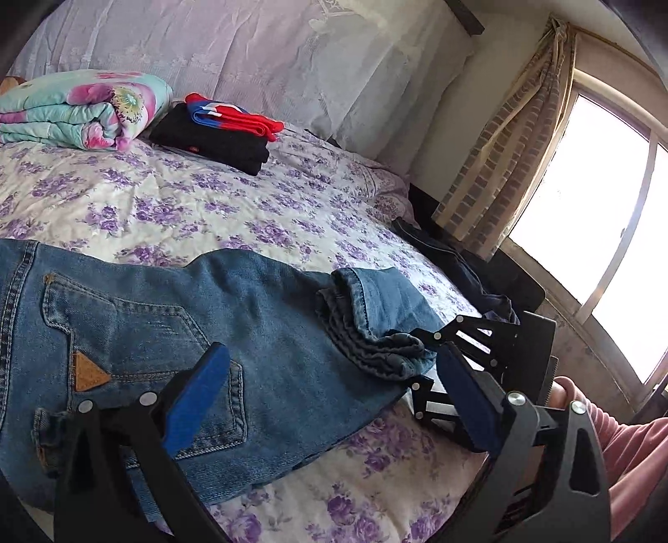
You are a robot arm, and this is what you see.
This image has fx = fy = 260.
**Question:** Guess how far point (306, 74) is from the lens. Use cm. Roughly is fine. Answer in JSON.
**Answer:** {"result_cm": 64}

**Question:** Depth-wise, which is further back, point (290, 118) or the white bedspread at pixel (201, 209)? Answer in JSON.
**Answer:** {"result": "point (290, 118)"}

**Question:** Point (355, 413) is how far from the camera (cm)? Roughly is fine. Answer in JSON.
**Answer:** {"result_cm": 16}

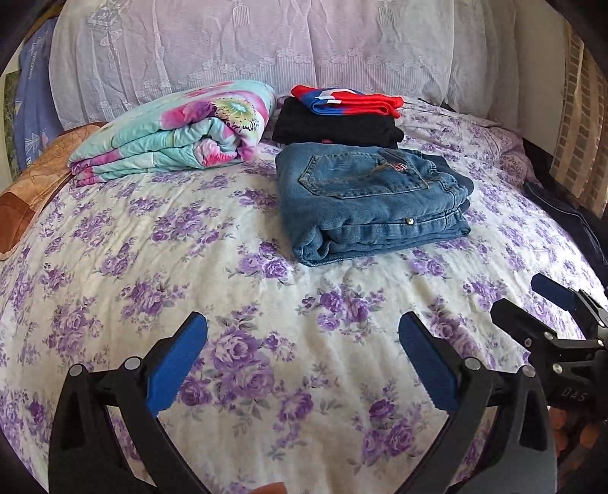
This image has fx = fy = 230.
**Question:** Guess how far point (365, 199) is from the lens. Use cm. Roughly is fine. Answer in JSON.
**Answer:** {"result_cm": 20}

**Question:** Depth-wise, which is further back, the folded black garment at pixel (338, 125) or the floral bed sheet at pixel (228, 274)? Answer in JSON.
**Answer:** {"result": "folded black garment"}

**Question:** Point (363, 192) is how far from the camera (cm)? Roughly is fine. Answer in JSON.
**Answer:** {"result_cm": 21}

